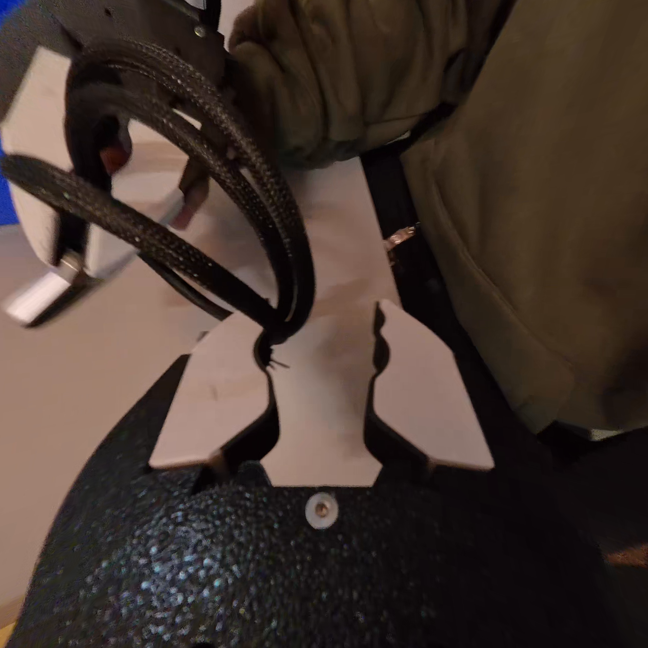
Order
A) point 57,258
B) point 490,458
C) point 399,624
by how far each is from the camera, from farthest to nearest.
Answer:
1. point 57,258
2. point 490,458
3. point 399,624

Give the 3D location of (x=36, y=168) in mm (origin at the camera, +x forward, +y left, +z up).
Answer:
(62, 66, 36)

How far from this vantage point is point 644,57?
14.4 cm

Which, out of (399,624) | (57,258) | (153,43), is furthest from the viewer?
(153,43)

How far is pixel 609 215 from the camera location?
17.0cm

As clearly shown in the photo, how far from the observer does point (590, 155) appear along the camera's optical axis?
0.553 feet

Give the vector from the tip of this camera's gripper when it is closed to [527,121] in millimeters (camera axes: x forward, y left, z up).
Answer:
(40, -138, 126)

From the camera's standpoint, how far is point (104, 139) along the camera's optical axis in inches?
5.04

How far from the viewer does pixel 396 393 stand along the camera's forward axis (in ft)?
0.254

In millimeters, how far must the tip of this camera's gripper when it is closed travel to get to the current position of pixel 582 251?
185

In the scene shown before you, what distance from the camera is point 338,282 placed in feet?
0.905

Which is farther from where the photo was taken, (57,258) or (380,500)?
(57,258)

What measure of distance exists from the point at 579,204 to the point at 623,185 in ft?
0.066

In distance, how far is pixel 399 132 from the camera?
10.61 inches

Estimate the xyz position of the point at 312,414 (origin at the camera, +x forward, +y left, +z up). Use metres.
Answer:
(0.265, 0.011, -0.088)

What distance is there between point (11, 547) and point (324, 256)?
0.406 metres

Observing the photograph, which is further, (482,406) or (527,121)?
(527,121)

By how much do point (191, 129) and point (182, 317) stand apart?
9.19 inches

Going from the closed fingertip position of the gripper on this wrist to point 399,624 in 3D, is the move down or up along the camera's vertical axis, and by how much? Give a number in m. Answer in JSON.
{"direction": "down", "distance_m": 0.052}

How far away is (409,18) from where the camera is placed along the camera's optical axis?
0.210 metres

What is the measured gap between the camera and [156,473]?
59 mm

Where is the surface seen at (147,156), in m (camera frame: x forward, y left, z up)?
(0.128, 0.083, 0.079)

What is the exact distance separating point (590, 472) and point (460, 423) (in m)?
0.324

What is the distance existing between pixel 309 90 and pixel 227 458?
0.900ft

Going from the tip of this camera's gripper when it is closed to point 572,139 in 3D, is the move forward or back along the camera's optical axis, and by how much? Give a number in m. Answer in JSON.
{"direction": "forward", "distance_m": 0.028}

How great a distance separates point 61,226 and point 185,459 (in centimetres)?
11.4
